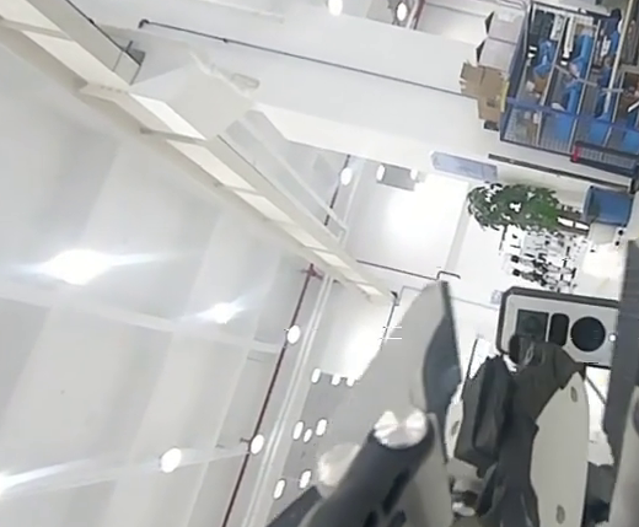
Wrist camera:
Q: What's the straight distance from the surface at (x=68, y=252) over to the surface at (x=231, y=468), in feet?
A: 11.2
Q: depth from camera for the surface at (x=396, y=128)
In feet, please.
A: 18.5
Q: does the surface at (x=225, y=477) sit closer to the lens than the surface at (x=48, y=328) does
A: no
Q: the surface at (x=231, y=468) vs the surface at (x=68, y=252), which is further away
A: surface at (x=231, y=468)
